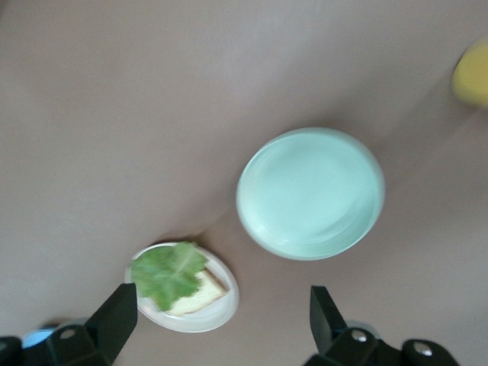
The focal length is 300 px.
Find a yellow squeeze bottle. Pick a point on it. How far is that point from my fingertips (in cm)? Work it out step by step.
Where the fingertips would meet: at (226, 291), depth ≈ 16.4 cm
Yellow squeeze bottle: at (473, 72), depth ≈ 32.4 cm
Forward = object depth - fingertip depth = 32.4 - 16.4 = 16.0 cm
Right of the fingertips ≈ 26.3 cm
Down from the fingertips ≈ -18.4 cm
Total distance = √(forward² + right² + down²) = √(16.0² + 26.3² + (-18.4)²) = 35.9 cm
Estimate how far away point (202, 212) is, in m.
0.477
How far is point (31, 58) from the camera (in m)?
0.419
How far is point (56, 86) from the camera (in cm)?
43.0
